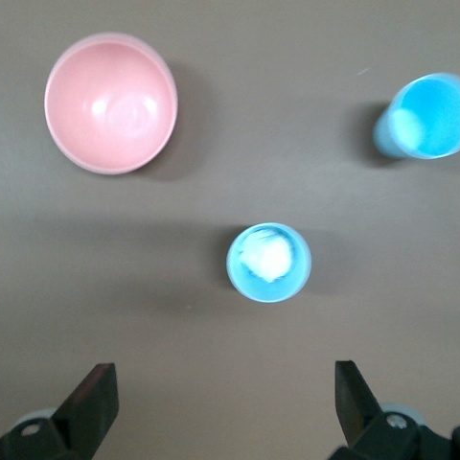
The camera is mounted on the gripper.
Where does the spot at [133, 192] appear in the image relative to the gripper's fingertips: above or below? above
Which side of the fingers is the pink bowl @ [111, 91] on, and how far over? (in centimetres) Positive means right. -14.0
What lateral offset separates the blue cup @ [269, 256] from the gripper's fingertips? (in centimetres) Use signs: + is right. 3.3
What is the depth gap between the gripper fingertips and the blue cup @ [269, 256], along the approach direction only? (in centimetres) 24.5
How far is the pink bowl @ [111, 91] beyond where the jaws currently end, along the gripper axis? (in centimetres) 26.5
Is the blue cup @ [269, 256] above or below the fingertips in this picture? above
